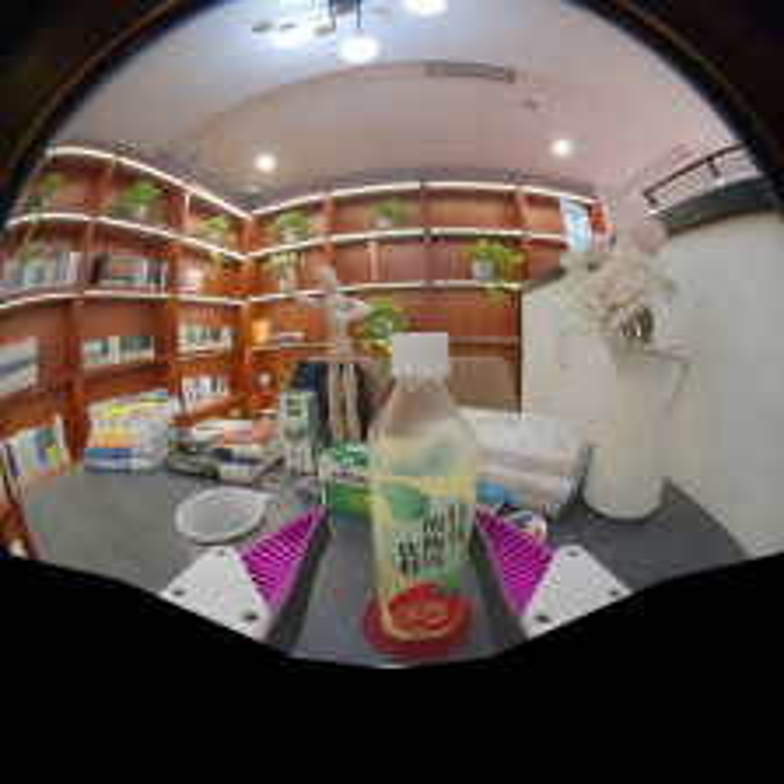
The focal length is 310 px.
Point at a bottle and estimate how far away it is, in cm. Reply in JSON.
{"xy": [421, 453], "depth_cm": 11.7}
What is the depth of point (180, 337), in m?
1.781
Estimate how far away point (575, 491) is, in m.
0.348
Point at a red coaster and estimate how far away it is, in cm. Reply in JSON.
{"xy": [372, 617], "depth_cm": 19.6}
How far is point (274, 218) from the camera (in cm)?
240.3
